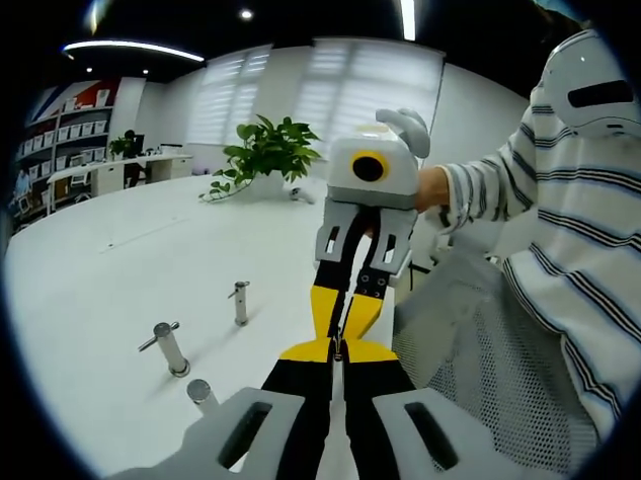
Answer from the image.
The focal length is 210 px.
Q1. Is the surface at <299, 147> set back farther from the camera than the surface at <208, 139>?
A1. no

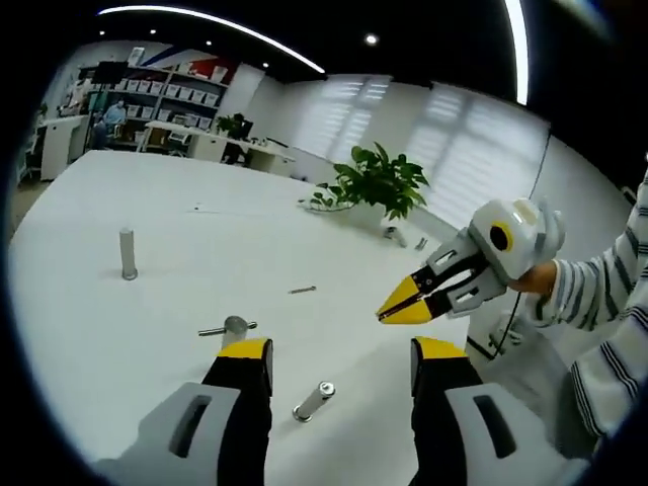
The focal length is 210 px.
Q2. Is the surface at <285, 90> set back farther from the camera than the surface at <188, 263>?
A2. yes

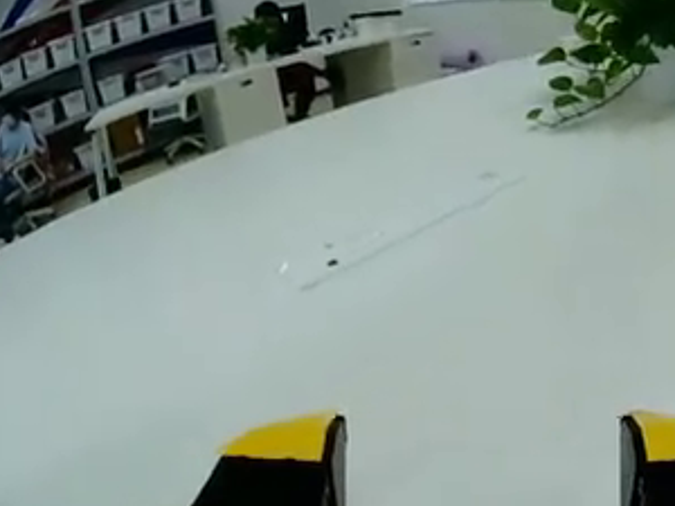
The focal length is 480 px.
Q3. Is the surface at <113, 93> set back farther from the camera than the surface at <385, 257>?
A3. yes

